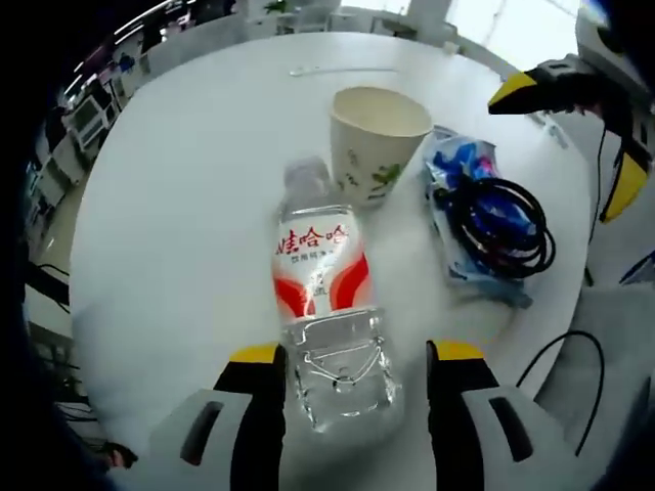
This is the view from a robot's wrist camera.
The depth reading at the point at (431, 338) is 142 millimeters.
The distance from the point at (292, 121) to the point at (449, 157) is 182 millimeters.
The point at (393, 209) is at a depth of 183 millimeters.
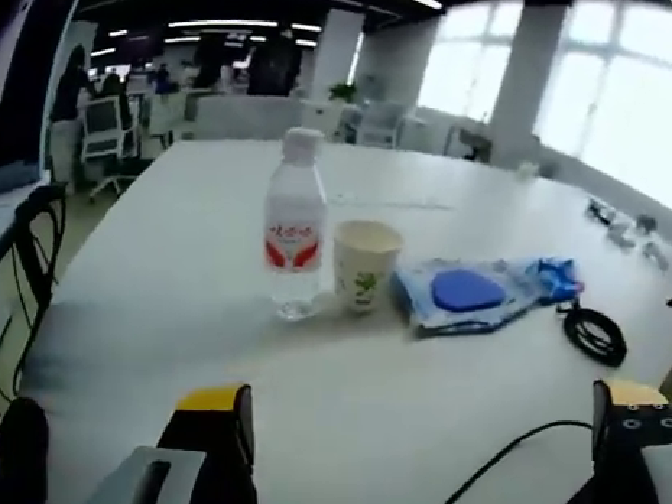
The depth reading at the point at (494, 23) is 2527 millimeters.
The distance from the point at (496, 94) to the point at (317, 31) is 3832 millimeters.
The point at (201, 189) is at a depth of 571 millimeters.
